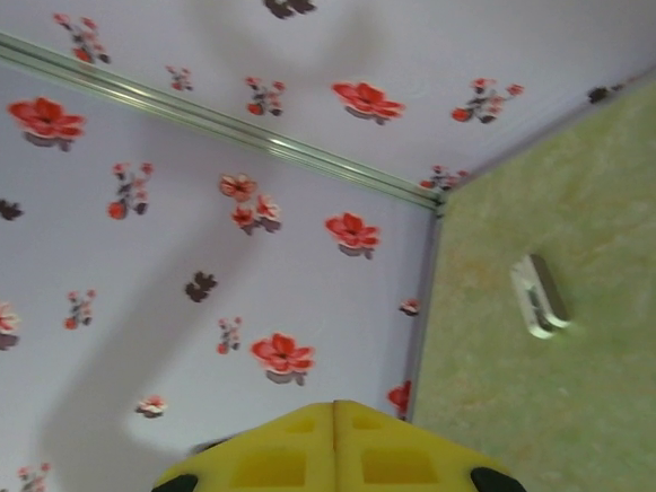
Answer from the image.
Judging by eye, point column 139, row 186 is 0.776 metres from the camera.
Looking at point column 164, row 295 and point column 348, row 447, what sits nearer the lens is point column 348, row 447.
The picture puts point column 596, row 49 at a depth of 0.506 metres.
